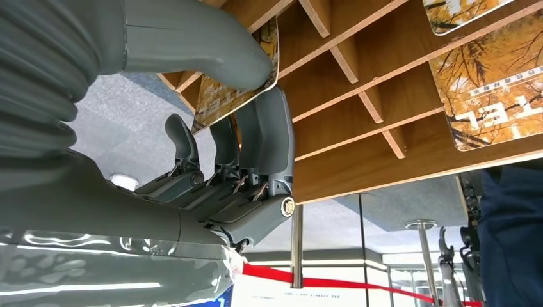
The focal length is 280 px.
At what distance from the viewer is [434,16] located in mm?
89

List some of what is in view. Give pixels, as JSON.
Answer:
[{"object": "card", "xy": [234, 96]}]

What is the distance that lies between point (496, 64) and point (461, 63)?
0.012m

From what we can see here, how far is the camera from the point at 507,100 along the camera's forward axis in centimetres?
10.4

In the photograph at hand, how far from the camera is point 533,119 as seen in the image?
3.91 inches

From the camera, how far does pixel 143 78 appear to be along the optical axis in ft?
4.322

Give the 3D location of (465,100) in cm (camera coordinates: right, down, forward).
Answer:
(8.0, -2.3, 11.2)

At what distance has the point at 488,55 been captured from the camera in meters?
0.109

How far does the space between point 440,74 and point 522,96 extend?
2.9cm

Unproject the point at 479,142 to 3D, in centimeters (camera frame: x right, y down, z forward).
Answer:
(8.3, -0.6, 10.8)

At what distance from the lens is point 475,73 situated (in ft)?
0.364

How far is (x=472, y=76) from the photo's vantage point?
11.2 centimetres

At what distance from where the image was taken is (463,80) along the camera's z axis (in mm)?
113
